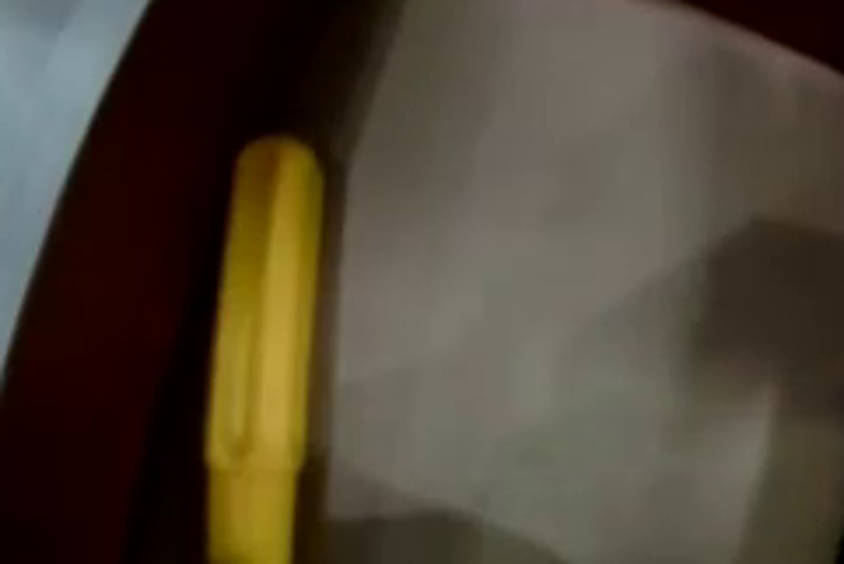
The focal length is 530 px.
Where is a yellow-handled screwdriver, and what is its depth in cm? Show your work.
Position in the image: (271, 366)
Endpoints: (207, 499), (295, 506)
Span in the image = √((295 − 207)² + (506 − 499)²) = 88 px
Physical span ≈ 1.8 cm
Depth = focal length × physical span ÷ span in the image = 530 × 1.8 ÷ 88 = 10.8 cm
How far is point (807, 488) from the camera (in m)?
0.11
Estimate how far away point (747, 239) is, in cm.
11.7
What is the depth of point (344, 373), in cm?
11.6
